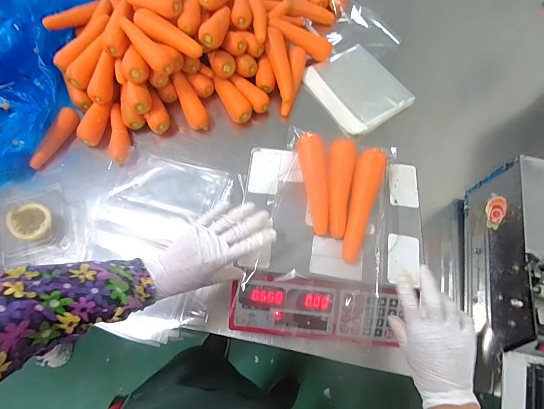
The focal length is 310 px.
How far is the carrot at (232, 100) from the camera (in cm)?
74.8
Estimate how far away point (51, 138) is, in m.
0.72
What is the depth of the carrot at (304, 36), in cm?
79.3
